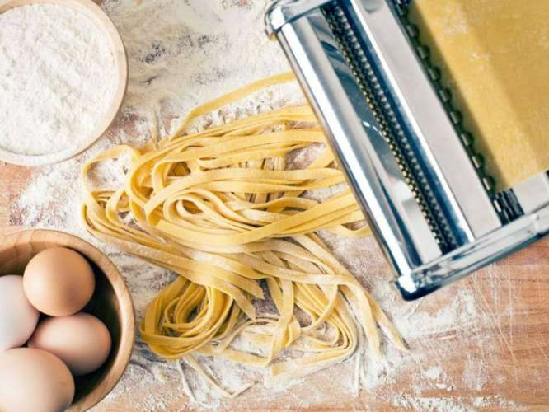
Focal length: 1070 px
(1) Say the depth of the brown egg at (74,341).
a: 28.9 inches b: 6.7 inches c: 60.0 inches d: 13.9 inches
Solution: a
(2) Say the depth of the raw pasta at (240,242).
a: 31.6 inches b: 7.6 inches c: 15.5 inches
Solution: a
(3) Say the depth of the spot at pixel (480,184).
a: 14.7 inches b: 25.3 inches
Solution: b
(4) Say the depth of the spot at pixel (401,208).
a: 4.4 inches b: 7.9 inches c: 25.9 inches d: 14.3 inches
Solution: c
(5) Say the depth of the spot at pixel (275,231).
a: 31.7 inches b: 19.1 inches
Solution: a
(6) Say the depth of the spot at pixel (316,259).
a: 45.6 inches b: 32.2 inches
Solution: b
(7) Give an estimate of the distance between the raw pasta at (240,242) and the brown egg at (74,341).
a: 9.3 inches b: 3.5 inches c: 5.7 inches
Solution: c
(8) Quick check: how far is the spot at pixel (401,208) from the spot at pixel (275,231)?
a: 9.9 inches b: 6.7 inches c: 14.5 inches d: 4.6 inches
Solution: b
